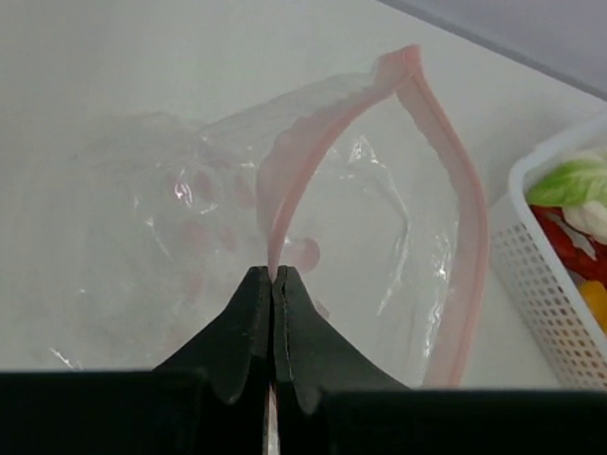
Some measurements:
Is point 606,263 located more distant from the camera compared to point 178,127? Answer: yes
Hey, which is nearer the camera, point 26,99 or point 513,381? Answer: point 26,99
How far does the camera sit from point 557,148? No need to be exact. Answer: 0.51m
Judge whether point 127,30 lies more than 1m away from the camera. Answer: no
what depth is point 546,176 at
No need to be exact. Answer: 0.56m
